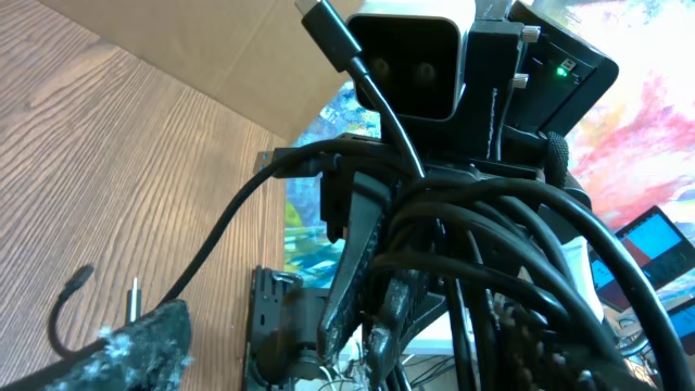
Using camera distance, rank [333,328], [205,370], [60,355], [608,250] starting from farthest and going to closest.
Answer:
[205,370] > [60,355] > [333,328] > [608,250]

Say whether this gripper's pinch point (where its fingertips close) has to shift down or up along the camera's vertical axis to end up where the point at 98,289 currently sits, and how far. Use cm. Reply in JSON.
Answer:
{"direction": "down", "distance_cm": 7.6}

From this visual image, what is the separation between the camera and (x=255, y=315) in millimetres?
495

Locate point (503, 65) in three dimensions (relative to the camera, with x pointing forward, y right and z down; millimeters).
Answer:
(135, 60, -50)

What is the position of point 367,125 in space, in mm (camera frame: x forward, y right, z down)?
(898, 48, -179)

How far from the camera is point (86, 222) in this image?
446 millimetres

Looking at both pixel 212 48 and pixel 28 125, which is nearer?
pixel 28 125

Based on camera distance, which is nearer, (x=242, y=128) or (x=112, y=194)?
(x=112, y=194)

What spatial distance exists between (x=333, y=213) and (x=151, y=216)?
424mm

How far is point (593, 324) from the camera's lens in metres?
0.07

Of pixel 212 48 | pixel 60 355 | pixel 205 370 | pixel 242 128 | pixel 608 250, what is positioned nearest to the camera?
pixel 608 250

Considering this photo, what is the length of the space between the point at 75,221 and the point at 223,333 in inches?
9.24

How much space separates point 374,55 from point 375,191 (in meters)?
0.05

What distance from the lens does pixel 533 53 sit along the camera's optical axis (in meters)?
0.18

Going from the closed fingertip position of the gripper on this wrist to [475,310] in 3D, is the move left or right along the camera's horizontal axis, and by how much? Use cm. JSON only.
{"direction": "right", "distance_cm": 3.6}

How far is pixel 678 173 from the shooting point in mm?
1101

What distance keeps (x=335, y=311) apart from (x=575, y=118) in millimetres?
196

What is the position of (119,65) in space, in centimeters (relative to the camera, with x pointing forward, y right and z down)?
(65.5, -42.8, -24.4)

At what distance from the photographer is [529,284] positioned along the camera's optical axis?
84mm

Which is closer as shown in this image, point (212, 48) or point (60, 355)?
point (60, 355)

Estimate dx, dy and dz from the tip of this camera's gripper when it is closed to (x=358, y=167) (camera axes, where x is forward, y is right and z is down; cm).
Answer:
(5.9, 0.5, -4.6)

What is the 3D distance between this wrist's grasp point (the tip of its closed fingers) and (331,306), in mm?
16

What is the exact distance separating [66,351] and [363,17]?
43.4 centimetres

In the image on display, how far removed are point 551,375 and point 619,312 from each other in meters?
1.73

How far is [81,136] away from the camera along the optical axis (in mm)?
515

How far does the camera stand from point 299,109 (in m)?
0.82

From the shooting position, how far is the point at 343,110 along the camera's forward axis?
0.86m
